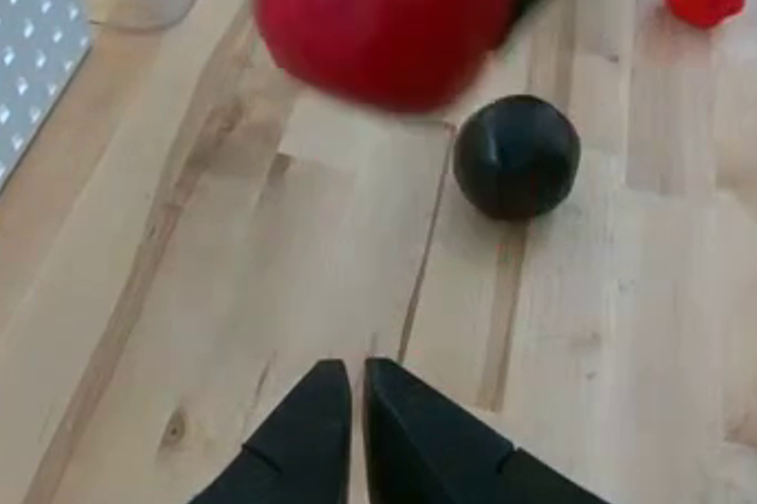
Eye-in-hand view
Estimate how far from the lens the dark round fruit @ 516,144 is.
It's about 0.311 m away.
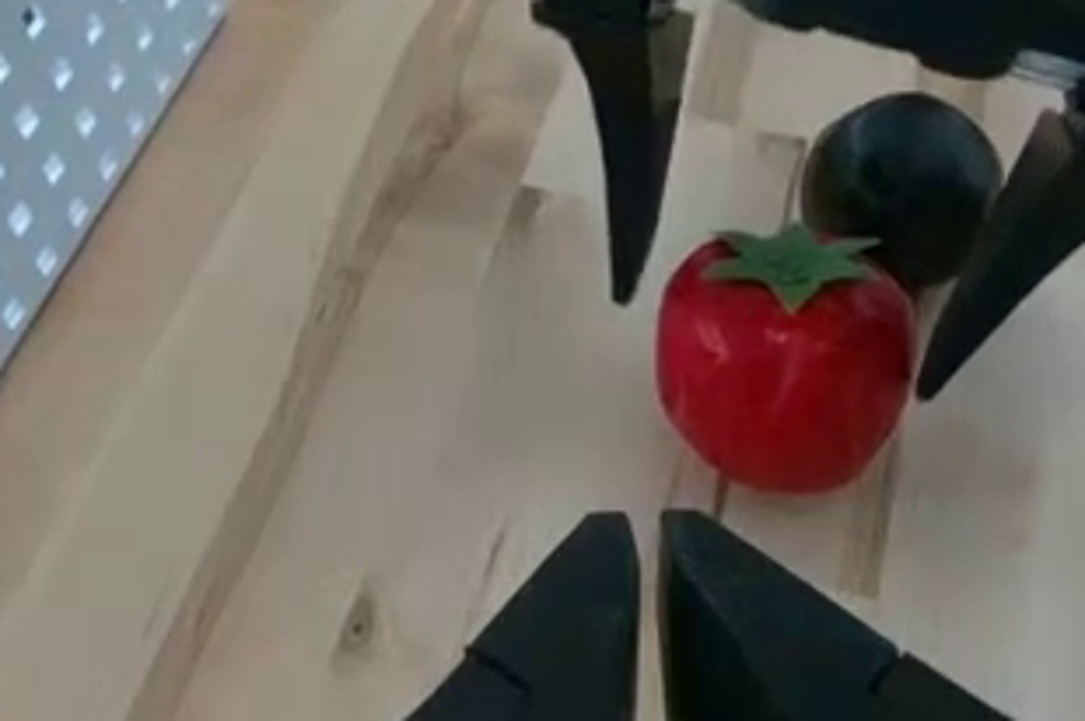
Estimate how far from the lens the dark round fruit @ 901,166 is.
It's about 0.312 m away.
